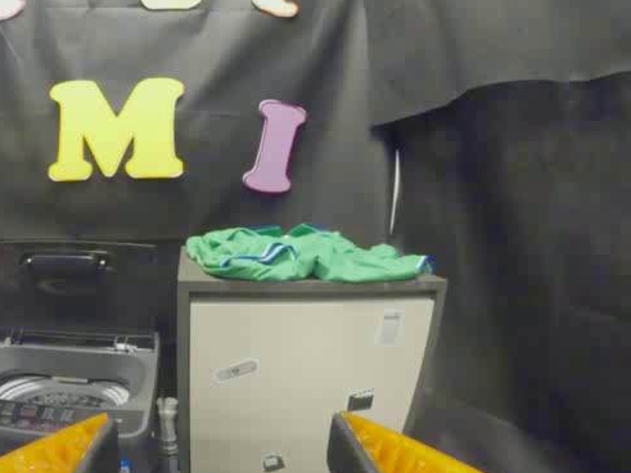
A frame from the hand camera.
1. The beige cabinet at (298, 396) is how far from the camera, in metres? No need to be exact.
Around 0.58 m.
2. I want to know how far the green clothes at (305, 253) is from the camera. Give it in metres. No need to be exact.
Around 0.59 m.
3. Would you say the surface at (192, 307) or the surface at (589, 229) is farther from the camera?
The surface at (589, 229).
